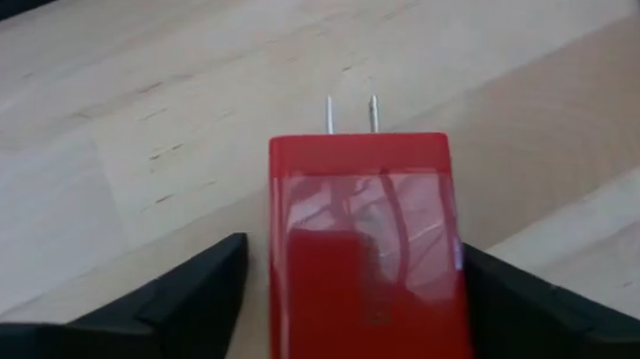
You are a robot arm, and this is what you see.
In terms of distance to the camera, which is greater: the red plug-in charger at (x=369, y=252) or the point at (x=75, y=275)?
the point at (x=75, y=275)
Give me the range from the camera to the point at (x=51, y=287). Use inches.
4.0 inches
Find the distance between the point at (x=153, y=343) and the camera. Use inches.
2.2 inches
Between the red plug-in charger at (x=369, y=252) and the point at (x=75, y=275), how far is it (inches)?
3.3 inches
